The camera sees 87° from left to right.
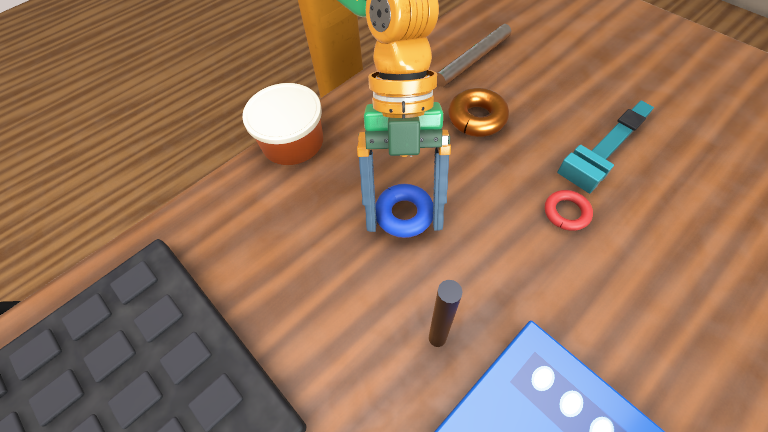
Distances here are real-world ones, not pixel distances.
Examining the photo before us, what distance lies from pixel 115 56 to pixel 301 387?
6.944ft

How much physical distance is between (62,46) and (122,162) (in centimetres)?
91.3

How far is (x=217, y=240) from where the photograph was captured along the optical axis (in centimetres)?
53.5

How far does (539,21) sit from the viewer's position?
2.418 feet

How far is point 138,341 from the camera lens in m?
0.445

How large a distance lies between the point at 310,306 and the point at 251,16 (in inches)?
78.46

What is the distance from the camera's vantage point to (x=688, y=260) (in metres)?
0.491

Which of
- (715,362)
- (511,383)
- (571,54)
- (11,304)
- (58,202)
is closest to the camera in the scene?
(511,383)

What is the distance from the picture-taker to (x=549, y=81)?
0.658 m

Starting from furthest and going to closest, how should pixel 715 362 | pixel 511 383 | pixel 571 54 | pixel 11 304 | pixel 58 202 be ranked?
pixel 58 202
pixel 571 54
pixel 11 304
pixel 715 362
pixel 511 383

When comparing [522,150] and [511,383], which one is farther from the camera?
[522,150]

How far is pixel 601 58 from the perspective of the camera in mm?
680

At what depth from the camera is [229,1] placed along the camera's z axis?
2.113 m

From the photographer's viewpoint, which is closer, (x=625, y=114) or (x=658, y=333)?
(x=658, y=333)

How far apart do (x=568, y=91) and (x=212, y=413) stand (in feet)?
2.138

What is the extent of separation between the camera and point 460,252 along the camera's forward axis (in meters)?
0.510

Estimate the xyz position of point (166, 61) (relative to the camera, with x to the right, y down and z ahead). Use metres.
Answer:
(-1.009, -0.717, 1.888)

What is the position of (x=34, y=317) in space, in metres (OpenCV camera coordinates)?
(-0.422, 0.123, 0.491)

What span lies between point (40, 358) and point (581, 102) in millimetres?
774

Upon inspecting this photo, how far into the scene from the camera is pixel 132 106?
1744 mm

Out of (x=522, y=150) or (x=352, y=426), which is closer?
(x=352, y=426)

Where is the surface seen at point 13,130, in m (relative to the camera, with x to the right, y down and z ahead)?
(-1.550, -0.358, 1.702)

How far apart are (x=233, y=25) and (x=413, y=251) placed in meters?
1.950
